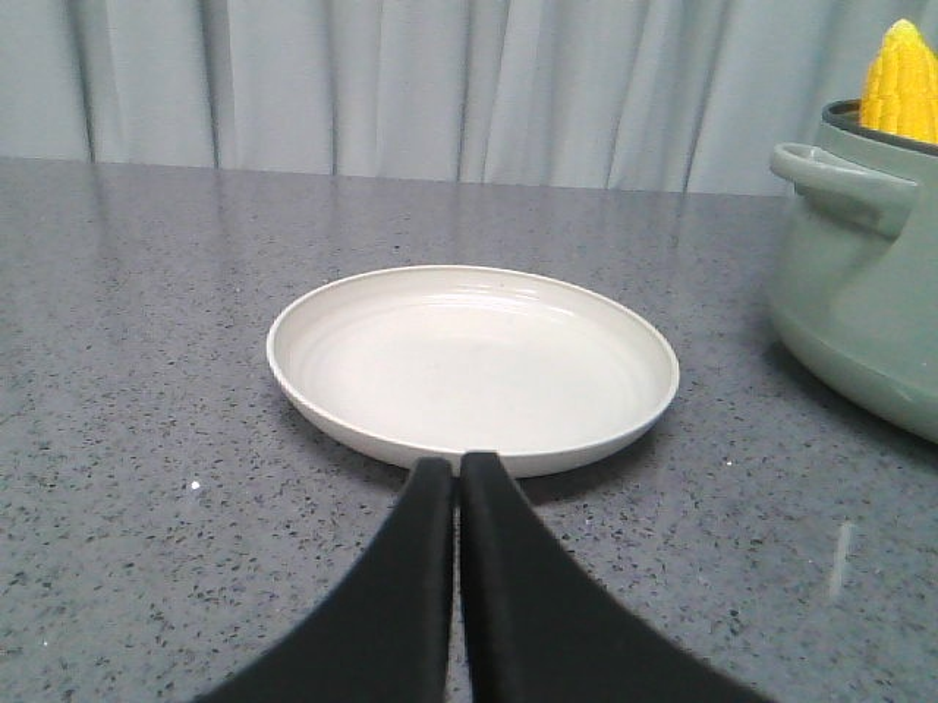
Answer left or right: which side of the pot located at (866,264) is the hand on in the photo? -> left
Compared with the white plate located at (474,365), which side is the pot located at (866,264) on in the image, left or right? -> right
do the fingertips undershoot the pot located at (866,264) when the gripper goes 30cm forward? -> nope
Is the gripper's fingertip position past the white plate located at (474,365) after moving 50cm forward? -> yep
